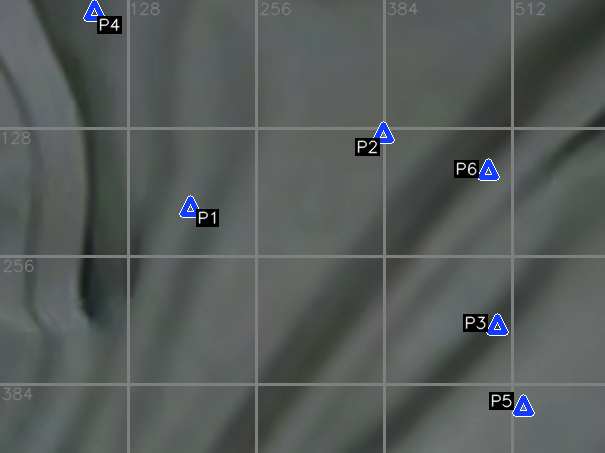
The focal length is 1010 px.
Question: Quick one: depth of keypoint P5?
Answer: 287 mm

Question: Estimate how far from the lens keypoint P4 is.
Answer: 290 mm

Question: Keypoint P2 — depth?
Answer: 275 mm

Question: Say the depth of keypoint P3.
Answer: 282 mm

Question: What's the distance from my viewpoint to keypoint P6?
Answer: 269 mm

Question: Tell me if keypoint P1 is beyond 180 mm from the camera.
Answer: yep

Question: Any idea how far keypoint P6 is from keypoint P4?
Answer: 113 mm

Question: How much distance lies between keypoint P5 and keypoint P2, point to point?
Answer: 89 mm

